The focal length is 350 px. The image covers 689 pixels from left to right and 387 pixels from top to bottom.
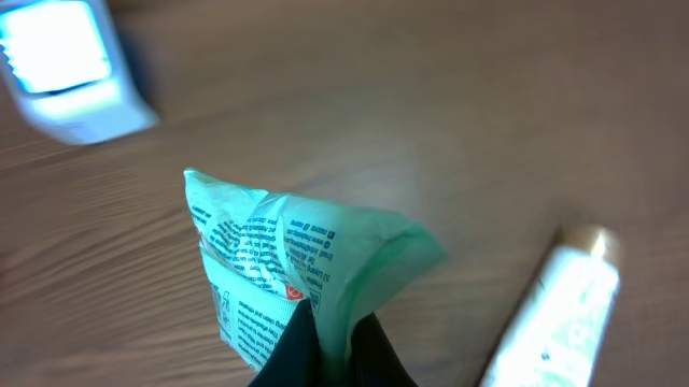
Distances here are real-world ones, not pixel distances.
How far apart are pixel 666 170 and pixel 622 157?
39 mm

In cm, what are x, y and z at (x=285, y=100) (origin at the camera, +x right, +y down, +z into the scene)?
(-5.9, -9.6, 36.8)

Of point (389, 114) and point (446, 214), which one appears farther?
point (389, 114)

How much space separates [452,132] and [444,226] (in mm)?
94

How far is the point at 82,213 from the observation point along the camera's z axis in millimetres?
360

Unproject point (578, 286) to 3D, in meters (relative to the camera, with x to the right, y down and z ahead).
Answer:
(0.192, 0.077, 0.279)

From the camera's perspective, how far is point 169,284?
1.107ft

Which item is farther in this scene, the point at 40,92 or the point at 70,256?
the point at 70,256

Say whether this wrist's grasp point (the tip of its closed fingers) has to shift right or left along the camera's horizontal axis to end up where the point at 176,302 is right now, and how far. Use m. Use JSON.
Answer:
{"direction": "left", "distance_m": 0.158}

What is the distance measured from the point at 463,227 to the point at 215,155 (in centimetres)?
25.6

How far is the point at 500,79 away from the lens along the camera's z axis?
35.2 centimetres

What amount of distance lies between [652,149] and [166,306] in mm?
484

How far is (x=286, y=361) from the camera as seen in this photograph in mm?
62

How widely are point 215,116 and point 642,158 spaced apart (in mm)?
421

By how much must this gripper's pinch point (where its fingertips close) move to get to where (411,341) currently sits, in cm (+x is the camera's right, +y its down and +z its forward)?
(6.3, 9.8, 21.3)

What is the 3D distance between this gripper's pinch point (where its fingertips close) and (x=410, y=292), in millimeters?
237

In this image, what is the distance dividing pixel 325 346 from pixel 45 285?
0.409m

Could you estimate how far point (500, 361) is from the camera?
0.283 metres

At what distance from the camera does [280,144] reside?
35.8 centimetres

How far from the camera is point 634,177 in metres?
0.321

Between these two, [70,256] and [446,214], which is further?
[70,256]

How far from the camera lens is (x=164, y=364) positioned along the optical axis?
322 mm

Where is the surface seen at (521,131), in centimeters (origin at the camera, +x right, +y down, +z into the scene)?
(17.6, -5.9, 33.9)

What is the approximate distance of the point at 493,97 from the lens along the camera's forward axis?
0.349 metres

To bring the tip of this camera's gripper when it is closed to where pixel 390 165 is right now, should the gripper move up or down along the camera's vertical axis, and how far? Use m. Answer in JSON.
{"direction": "up", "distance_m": 0.061}
